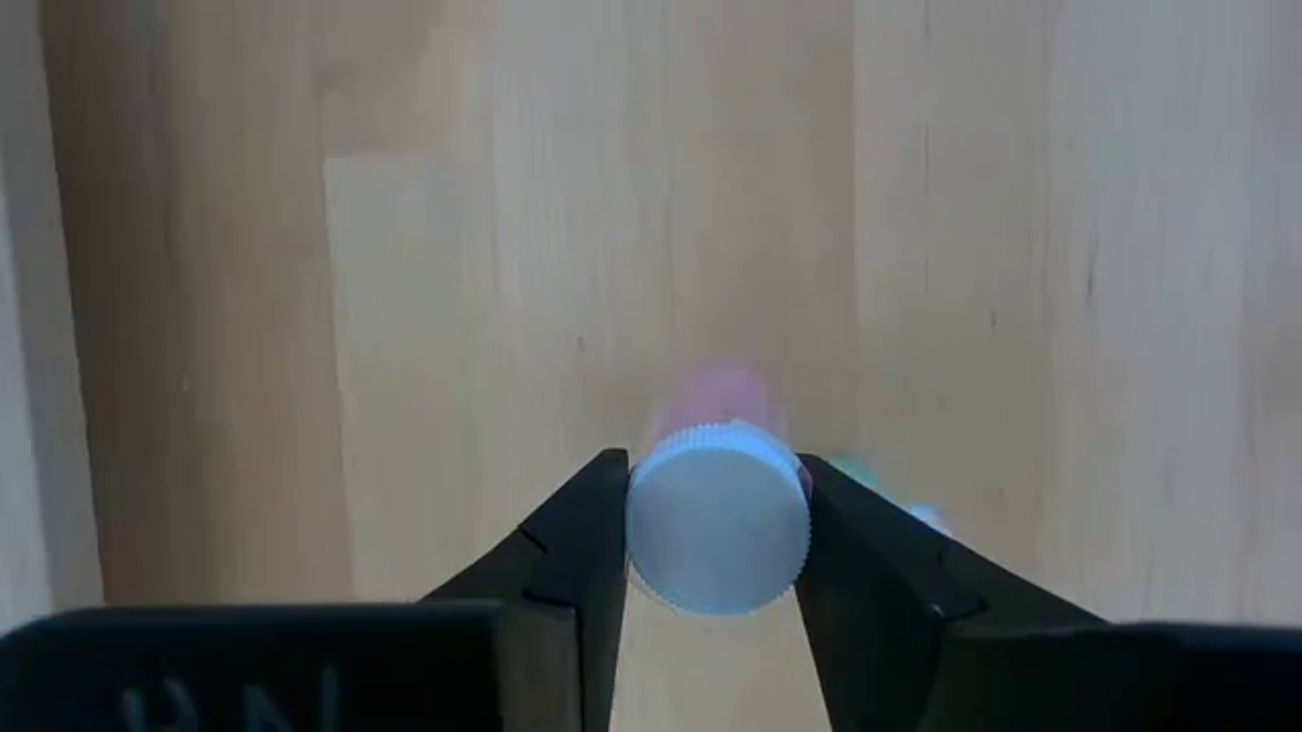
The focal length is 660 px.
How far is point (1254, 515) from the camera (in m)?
0.166
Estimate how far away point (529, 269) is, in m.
0.175
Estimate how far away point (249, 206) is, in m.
0.179
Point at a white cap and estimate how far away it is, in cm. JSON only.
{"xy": [717, 495], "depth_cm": 8.8}
